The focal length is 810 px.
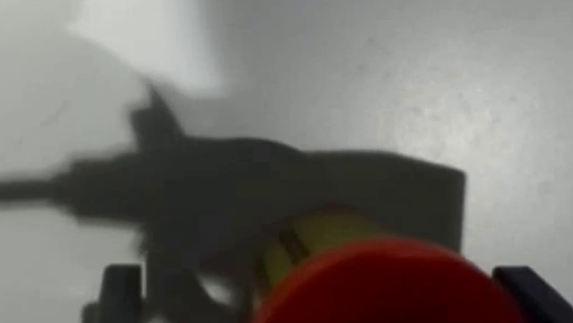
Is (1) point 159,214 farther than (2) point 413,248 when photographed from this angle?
Yes

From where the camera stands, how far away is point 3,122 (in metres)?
0.181

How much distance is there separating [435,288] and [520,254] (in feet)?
0.216

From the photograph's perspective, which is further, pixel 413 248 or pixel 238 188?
pixel 238 188

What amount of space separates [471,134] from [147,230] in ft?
0.259

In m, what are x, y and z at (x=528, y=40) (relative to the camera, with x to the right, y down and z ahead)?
(0.053, -0.027, 0.194)

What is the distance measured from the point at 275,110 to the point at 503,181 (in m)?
0.057

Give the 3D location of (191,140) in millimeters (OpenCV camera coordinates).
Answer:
(-22, -5, 189)

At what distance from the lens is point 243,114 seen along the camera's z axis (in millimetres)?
189

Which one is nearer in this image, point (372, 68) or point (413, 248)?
point (413, 248)

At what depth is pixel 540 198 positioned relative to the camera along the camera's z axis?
0.204 meters

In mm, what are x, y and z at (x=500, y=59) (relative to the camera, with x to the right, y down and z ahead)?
(48, -23, 195)

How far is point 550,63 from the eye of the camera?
196 mm

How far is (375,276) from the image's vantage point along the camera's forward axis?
146 mm

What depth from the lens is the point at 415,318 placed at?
5.90 inches

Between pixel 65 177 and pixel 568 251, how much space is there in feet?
0.401

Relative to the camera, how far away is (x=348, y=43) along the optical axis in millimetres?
189

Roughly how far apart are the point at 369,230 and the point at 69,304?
0.244ft

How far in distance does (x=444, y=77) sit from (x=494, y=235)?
0.135ft

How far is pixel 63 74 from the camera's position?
18.1 cm

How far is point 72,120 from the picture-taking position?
18.4 cm
